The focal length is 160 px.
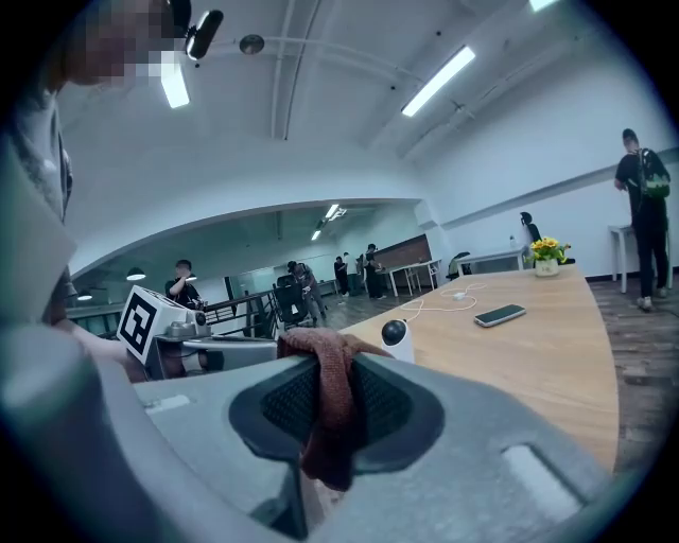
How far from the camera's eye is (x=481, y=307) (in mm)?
478

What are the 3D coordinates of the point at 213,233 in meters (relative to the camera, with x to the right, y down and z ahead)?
(-4.275, -1.291, 4.449)

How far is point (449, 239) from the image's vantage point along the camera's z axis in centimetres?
305.8

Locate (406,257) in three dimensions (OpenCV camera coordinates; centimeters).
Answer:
(180.4, -42.0, 423.4)

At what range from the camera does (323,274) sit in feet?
18.480

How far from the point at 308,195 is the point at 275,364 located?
2.487 m

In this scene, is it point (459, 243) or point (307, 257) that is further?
point (307, 257)

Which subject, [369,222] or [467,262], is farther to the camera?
[369,222]

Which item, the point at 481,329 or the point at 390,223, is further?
the point at 390,223

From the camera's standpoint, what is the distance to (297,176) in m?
2.170

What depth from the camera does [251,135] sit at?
190.1 centimetres

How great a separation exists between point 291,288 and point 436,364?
261.6 centimetres

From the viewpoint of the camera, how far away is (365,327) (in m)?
0.653

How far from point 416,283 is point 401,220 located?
177.8 cm

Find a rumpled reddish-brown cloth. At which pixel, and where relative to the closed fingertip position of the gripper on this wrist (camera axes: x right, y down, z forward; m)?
[329,408], offset (-0.001, 0.031, -0.026)

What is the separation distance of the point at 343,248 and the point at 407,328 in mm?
5551

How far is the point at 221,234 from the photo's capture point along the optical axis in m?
4.538

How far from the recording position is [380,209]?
473.2 centimetres
